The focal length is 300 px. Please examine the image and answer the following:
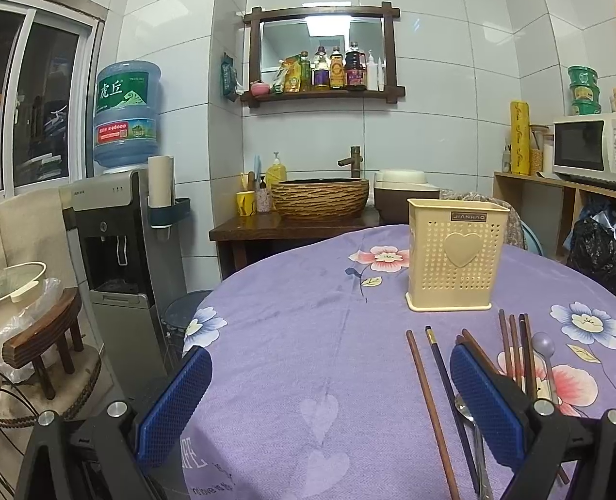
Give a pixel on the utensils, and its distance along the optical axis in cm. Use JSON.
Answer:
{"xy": [432, 415], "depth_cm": 21.7}

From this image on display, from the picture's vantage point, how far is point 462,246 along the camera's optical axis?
362mm

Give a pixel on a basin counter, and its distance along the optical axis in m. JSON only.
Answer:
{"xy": [298, 226], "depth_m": 1.021}

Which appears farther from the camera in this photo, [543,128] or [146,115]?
[543,128]

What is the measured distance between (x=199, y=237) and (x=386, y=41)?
4.093ft

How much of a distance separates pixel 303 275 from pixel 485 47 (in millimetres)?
1566

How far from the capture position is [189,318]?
939mm

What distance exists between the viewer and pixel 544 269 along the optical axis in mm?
492

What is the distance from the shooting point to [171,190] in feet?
2.933

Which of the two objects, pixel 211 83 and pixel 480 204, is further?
pixel 211 83

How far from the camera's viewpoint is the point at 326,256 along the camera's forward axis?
2.141 ft

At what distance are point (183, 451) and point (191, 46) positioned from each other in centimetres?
124.8

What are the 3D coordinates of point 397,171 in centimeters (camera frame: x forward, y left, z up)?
(91.8, -28.6, 25.8)

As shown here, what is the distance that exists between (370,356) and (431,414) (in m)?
0.106

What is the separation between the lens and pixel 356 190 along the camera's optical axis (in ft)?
3.401

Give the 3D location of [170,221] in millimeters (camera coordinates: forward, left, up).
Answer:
(909, 454, 97)

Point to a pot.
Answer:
[5,294]

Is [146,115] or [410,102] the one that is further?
[410,102]

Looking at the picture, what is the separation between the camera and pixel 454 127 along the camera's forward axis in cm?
126.2

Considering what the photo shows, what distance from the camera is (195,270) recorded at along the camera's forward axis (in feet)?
3.795

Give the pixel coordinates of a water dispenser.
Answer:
[121, 245]
